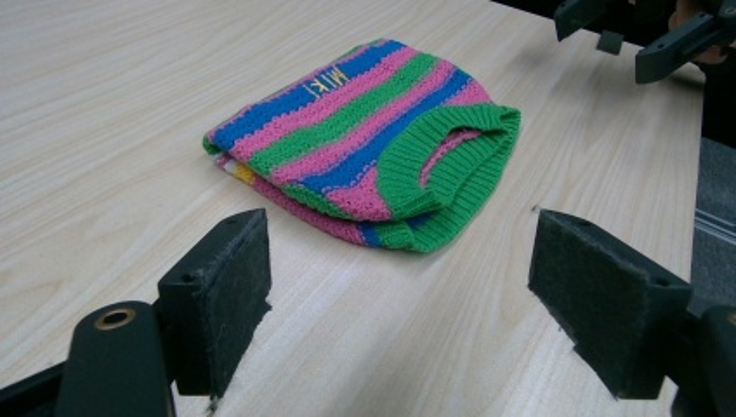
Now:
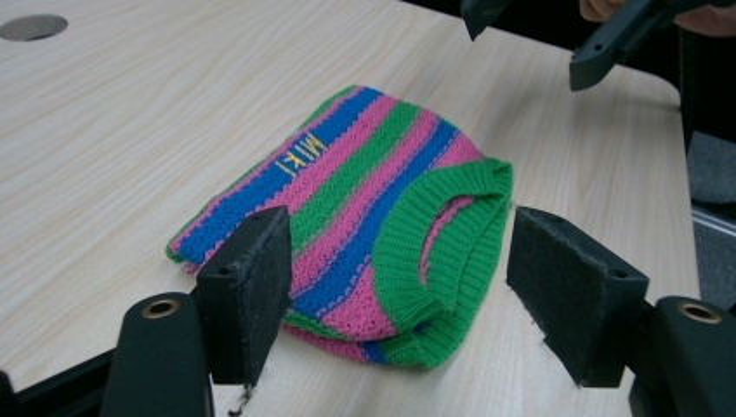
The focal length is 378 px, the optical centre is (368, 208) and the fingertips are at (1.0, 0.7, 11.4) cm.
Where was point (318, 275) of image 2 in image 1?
[328, 167]
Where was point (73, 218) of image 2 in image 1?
[130, 120]
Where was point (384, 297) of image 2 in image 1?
[383, 190]
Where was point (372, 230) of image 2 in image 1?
[381, 144]
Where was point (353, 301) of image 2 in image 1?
[356, 190]
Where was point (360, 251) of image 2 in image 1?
[367, 156]
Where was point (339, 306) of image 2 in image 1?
[343, 189]
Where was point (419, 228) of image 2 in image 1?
[424, 149]
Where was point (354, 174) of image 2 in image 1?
[372, 103]
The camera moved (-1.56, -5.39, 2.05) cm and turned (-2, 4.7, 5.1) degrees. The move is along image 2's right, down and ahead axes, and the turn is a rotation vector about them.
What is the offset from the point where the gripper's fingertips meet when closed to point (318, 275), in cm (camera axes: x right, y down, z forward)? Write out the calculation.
Same point in image 1: (328, 167)
Lens distortion: small
With the camera's turn undone = (328, 167) rotated by (2, -4.7, -5.1) degrees = (292, 158)
Parallax in y = 158 − 275 = -117 px
Pixels from centre = 158 − 208 = -50 px
Depth = (focal length × move down − pixels from centre × move ahead) / parallax = (378 × (-5.39) − (-50) × 2.05) / (-117) = (-2037.42 − (-102.5)) / (-117) = -1934.92 / (-117) = 16.5 cm
Right of the camera = (x − centre x) × depth / focal length = (318 − 368) × 16.5 / 378 = -2.2 cm
Down from the camera = (y − centre y) × depth / focal length = (275 − 208) × 16.5 / 378 = 2.9 cm
Offset = (right, down, depth) − fingertips = (-2.2, 2.9, 16.5) − (1.0, 0.7, 11.4) = (-3.2, 2.2, 5.1) cm
If I closed now, would that point be between the fingertips? no
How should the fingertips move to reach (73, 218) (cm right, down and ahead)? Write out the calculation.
Same point in image 1: (130, 120)
Lens distortion: small
With the camera's turn undone = (130, 120) rotated by (2, -4.7, -5.1) degrees = (74, 125)
Parallax in y = 125 − 218 = -93 px
Pixels from centre = 125 − 208 = -83 px
Depth = (focal length × move down − pixels from centre × move ahead) / parallax = (378 × (-5.39) − (-83) × 2.05) / (-93) = (-2037.42 − (-170.15)) / (-93) = -1867.27 / (-93) = 20.1 cm
Right of the camera = (x − centre x) × depth / focal length = (73 − 368) × 20.1 / 378 = -15.7 cm
Down from the camera = (y − centre y) × depth / focal length = (218 − 208) × 20.1 / 378 = 0.5 cm
Offset = (right, down, depth) − fingertips = (-15.7, 0.5, 20.1) − (1.0, 0.7, 11.4) = (-16.7, -0.2, 8.7) cm
If I closed now, would that point be between the fingertips? no
